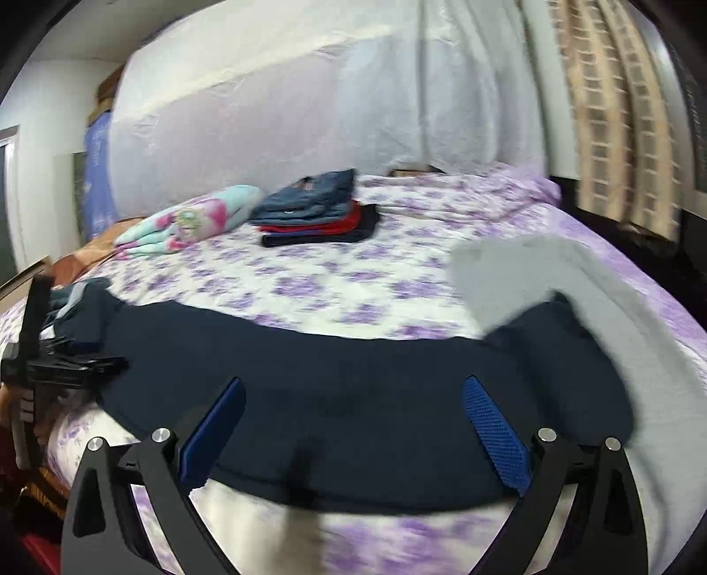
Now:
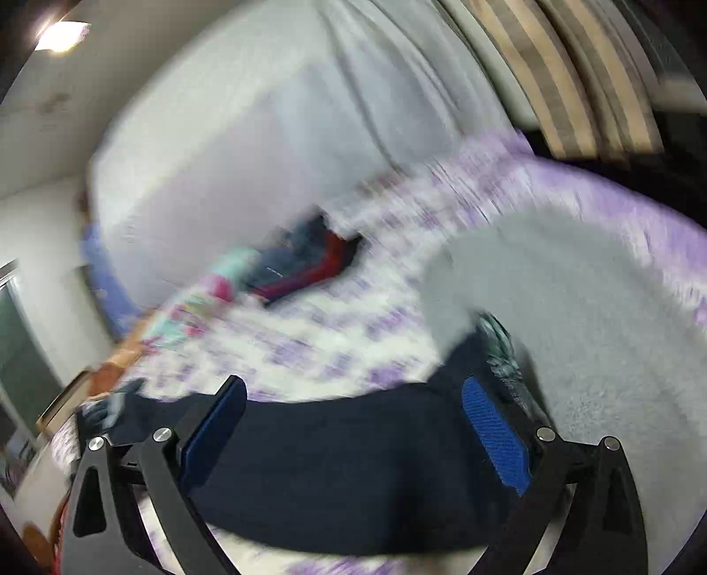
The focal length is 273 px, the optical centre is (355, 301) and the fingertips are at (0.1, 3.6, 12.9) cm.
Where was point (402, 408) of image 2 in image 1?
[456, 361]
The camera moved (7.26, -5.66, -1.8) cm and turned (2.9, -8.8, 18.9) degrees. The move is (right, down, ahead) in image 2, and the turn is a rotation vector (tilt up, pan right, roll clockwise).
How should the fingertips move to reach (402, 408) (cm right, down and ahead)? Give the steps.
Match in image 1: (456, 361)
Lens distortion: small
With the camera's turn undone = (456, 361) rotated by (-2.9, 8.8, -18.9) degrees = (526, 334)
Disparity in x = 526 - 402 = 124 px
Pixels from centre = 526 - 355 = 171 px
Depth = (focal length * move right - pixels from centre * move ahead) / disparity = (273 * 7.26 - 171 * (-1.8)) / 124 = (1981.98 - (-307.8)) / 124 = 2289.78 / 124 = 18.5 cm
Right of the camera ~ 3.5 cm
Down from the camera ~ 7.8 cm
From the fingertips = (right, down, depth) - fingertips = (3.5, 7.8, 18.5) - (0.1, 3.6, 12.9) = (3.4, 4.2, 5.6) cm
Would the fingertips close on that exact spot? no
